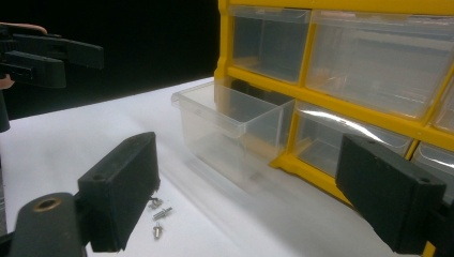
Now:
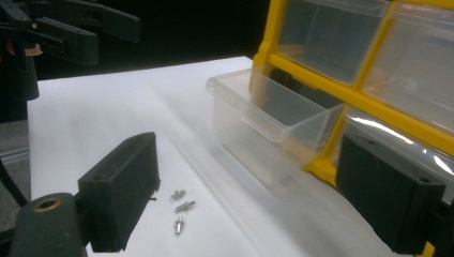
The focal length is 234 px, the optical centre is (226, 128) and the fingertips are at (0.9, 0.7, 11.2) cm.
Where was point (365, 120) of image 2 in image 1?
[314, 111]
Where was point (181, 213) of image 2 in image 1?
[159, 220]
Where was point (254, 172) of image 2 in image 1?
[226, 175]
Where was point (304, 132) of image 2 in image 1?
[264, 130]
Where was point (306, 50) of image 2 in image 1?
[261, 61]
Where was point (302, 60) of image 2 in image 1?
[257, 69]
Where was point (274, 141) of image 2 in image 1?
[234, 138]
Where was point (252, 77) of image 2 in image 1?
[215, 90]
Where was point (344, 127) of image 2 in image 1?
[299, 121]
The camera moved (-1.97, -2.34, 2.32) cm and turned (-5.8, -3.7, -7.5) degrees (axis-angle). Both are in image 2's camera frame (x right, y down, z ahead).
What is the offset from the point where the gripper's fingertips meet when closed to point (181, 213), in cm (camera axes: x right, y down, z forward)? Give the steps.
Match in image 1: (159, 220)
Lens distortion: small
Corrected for the turn = (159, 220) rotated by (5.8, 3.7, 7.5) degrees = (168, 184)
Shift in y = 184 - 213 = -29 px
Pixels from centre = 184 - 128 = 56 px
Depth = (focal length · move down - pixels from centre · move ahead) / shift = (234 · (-2.34) - 56 · 2.32) / (-29) = (-547.56 - 129.92) / (-29) = -677.48 / (-29) = 23.4 cm
Right of the camera = (x - centre x) · depth / focal length = (181 - 226) · 23.4 / 234 = -4.5 cm
Down from the camera = (y - centre y) · depth / focal length = (213 - 128) · 23.4 / 234 = 8.5 cm
From the fingertips = (right, down, depth) - fingertips = (-4.5, 8.5, 23.4) - (0.9, 0.7, 11.2) = (-5.4, 7.8, 12.2) cm
If I closed now, would that point be between the fingertips? no
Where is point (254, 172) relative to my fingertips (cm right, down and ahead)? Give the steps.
Match in image 1: (226, 175)
Lens distortion: small
Corrected for the turn = (226, 175) rotated by (5.8, 3.7, 7.5) degrees = (236, 151)
Shift in y = 151 - 172 = -21 px
Pixels from centre = 151 - 128 = 23 px
Depth = (focal length · move down - pixels from centre · move ahead) / shift = (234 · (-2.34) - 23 · 2.32) / (-21) = (-547.56 - 53.36) / (-21) = -600.92 / (-21) = 28.6 cm
Right of the camera = (x - centre x) · depth / focal length = (254 - 226) · 28.6 / 234 = 3.4 cm
Down from the camera = (y - centre y) · depth / focal length = (172 - 128) · 28.6 / 234 = 5.4 cm
From the fingertips = (right, down, depth) - fingertips = (3.4, 5.4, 28.6) - (0.9, 0.7, 11.2) = (2.5, 4.7, 17.4) cm
If I closed now, would that point be between the fingertips? no
